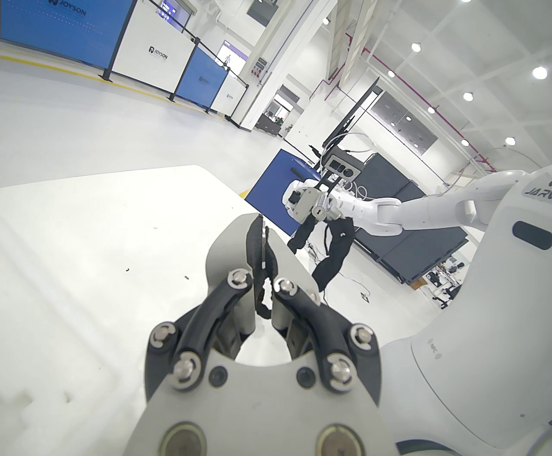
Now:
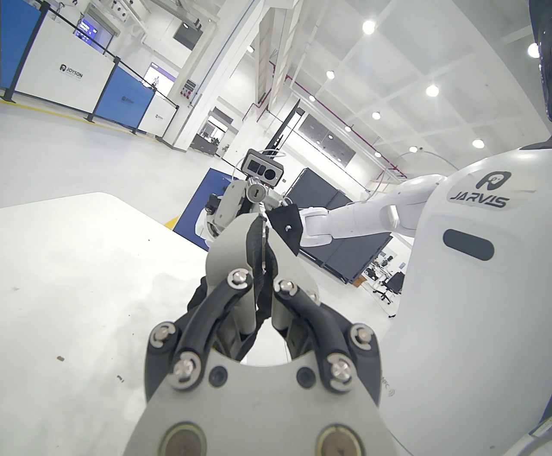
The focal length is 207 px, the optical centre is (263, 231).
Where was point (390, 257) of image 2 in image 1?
[461, 264]
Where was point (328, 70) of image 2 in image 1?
[413, 42]
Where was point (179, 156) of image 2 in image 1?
[244, 135]
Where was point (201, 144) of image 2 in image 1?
[265, 123]
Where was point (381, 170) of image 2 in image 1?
[467, 161]
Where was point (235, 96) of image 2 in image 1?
[304, 73]
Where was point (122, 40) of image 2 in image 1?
[199, 18]
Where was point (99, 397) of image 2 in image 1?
hidden
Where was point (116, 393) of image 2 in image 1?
hidden
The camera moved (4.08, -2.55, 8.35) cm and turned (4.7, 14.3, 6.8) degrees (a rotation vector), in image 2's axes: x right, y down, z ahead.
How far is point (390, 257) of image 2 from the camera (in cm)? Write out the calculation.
In image 1: (461, 264)
Lens distortion: too large to triangulate
Estimated depth ≈ 578.5 cm
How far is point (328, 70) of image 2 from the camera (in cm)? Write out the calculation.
In image 1: (413, 42)
Lens distortion: too large to triangulate
Estimated depth ≈ 523.0 cm
